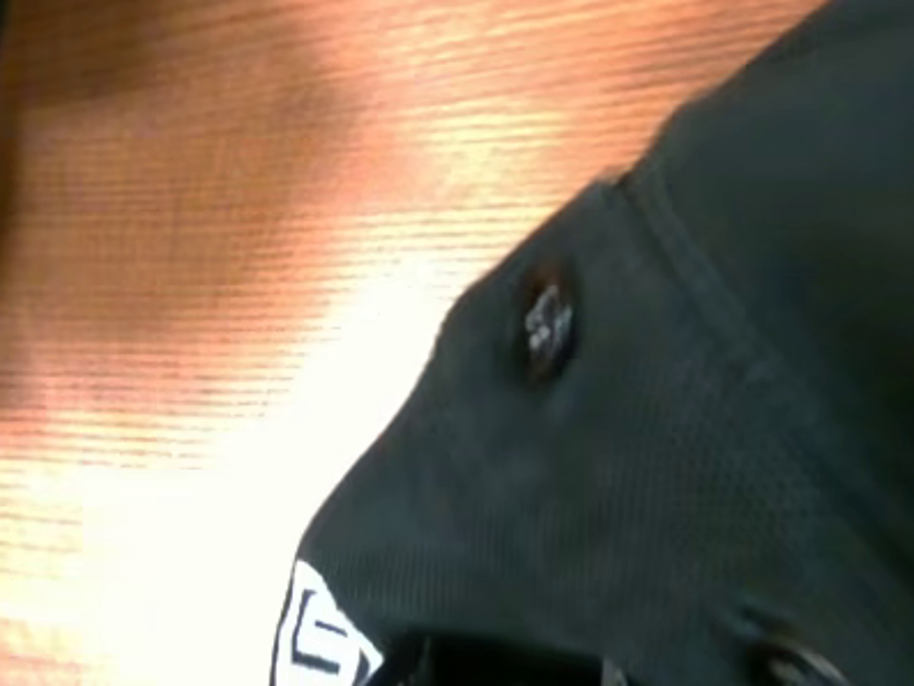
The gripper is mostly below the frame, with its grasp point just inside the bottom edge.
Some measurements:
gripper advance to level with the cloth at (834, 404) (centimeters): 2.8
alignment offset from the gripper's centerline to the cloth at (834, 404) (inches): right: 1.8, then up: 1.0
